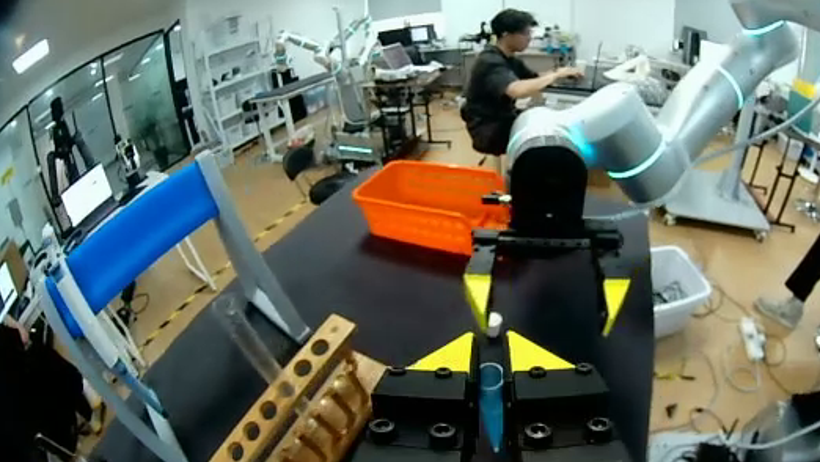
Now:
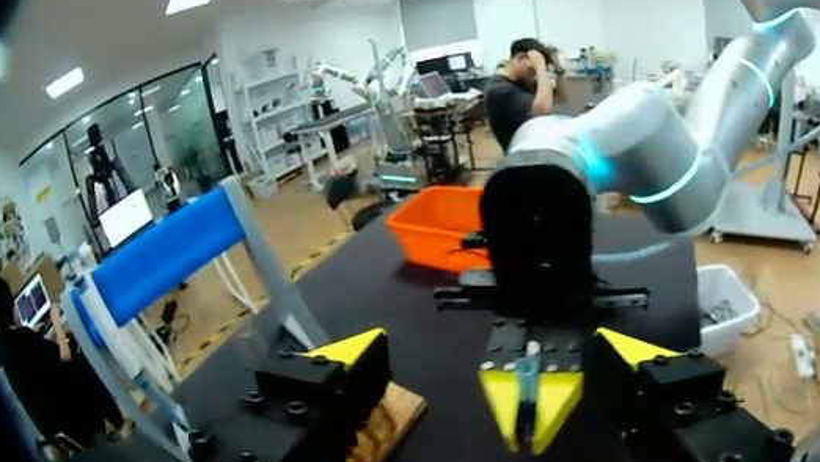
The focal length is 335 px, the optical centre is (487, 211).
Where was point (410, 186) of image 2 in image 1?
[367, 157]
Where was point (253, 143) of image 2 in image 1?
[211, 113]
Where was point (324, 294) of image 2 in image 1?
[289, 269]
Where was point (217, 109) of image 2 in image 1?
[177, 77]
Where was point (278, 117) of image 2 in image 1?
[238, 85]
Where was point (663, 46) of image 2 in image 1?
[629, 31]
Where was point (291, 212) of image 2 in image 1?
[247, 184]
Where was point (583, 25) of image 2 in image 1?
[550, 5]
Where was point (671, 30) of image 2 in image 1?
[639, 16]
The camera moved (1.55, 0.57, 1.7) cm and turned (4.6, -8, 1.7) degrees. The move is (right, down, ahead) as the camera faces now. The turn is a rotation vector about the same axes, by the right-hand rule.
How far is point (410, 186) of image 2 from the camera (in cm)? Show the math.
In image 1: (367, 157)
Lens distortion: small
Without the rotation = (367, 157) rotated by (-4.6, 8, -1.7) degrees = (417, 189)
Parallax in x = 417 − 410 = 7 px, too small to triangulate
Depth ≈ 278.1 cm
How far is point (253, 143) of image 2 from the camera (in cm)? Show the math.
In image 1: (211, 113)
Lens distortion: too large to triangulate
Depth ≈ 373.7 cm
